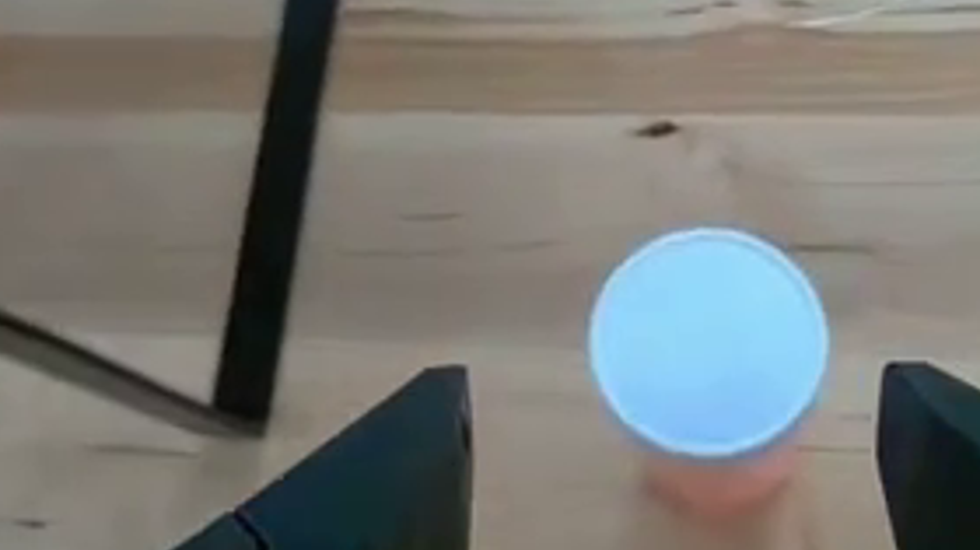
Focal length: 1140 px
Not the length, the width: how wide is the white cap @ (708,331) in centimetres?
2.6 cm
